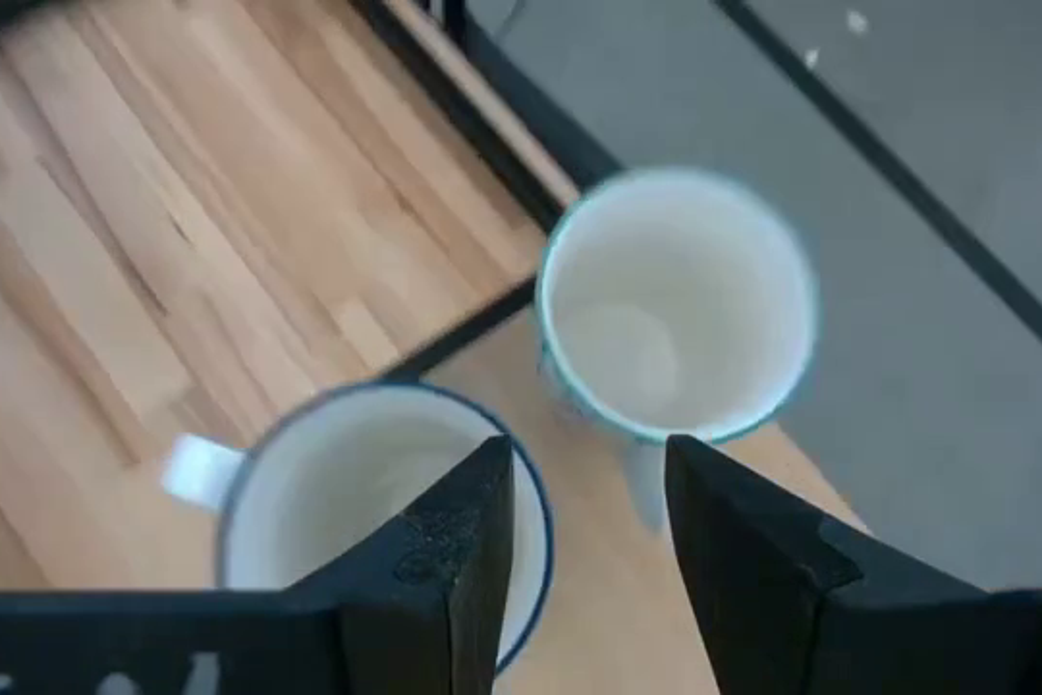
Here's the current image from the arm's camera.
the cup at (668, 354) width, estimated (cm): 8.2
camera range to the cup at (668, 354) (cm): 27.5
